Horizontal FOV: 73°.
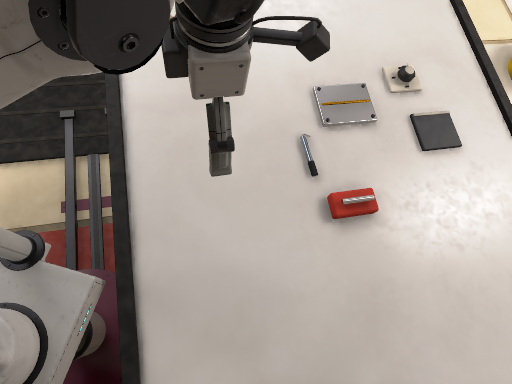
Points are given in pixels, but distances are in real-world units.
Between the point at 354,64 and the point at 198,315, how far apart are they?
2.993 feet

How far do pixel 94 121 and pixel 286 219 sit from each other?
1.36 meters

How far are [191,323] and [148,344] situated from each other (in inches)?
4.05

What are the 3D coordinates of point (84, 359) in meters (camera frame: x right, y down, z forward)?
(-0.625, 0.610, 1.255)

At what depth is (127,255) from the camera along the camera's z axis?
2.691 ft

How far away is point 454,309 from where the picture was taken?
913mm

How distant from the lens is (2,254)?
666 millimetres

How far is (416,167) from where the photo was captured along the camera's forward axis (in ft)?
3.43

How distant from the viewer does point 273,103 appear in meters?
1.04

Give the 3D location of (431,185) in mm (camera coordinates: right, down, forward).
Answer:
(525, -19, 1031)

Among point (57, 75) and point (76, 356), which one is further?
point (76, 356)

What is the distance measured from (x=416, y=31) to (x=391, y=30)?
0.322 ft

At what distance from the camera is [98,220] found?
165.3 centimetres

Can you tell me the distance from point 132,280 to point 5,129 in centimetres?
143.2

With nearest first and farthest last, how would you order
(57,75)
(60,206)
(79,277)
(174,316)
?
(57,75) < (79,277) < (174,316) < (60,206)

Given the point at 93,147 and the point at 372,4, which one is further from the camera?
the point at 93,147

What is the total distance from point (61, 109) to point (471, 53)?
188.0 cm

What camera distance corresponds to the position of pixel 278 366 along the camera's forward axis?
803 mm

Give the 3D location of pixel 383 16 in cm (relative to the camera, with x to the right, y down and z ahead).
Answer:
(45.8, -63.0, 123.7)

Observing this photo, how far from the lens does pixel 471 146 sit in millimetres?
1102

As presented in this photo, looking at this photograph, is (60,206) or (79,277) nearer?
(79,277)

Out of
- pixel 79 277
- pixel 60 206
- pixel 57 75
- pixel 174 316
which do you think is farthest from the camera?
pixel 60 206

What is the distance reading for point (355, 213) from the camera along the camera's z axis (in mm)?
927
